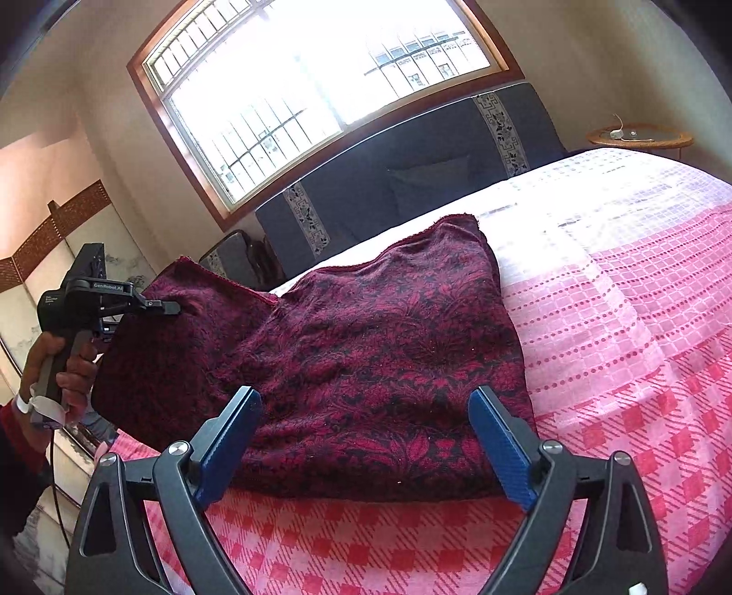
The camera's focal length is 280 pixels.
How far off is the spot at 296,451 from whoever took this picture?
Answer: about 5.2 inches
If I'm looking through this camera, how far away is the spot at 152,148?
Answer: about 51.6 inches
For this image, determine the depth of the spot at 196,142.
Answer: about 57.8 inches
Depth of the spot at 424,261 from the viewer?
Answer: about 9.4 inches
Which is nearest the camera out of the spot at 332,433 and the spot at 470,145?
Answer: the spot at 332,433
